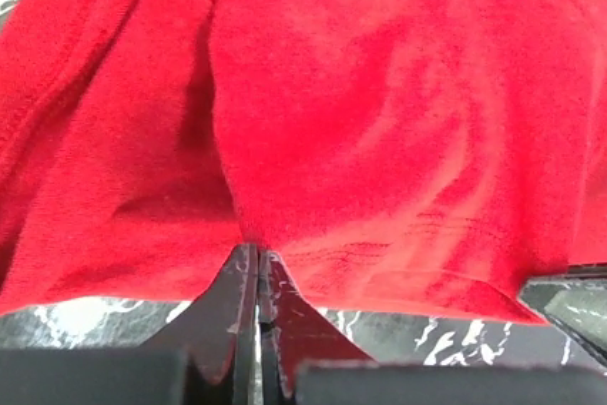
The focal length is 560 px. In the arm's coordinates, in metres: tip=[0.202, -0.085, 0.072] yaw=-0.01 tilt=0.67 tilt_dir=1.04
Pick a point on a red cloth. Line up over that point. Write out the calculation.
Red cloth: at (422, 72)
Spot straight below the gripper: (211, 211)
Error right in the picture ≈ 0.085 m
Error up in the picture ≈ 0.046 m
Picture right, in the arm's axes = (cos(yaw), sin(yaw)) = (cos(-0.01), sin(-0.01)) = (1.000, -0.010)
Picture up, in the arm's axes = (-sin(yaw), cos(yaw)) = (0.010, 1.000)
Move = error right × picture right + error up × picture up = 0.085 × (1.000, -0.010) + 0.046 × (0.010, 1.000) = (0.085, 0.045) m
Goal = tip + move = (0.202, -0.085) + (0.085, 0.045) = (0.287, -0.040) m
Length of the move = √(0.085² + 0.045²) = 0.096 m
Lined up already (within 0.02 m)? 0.096 ≥ 0.02, so no
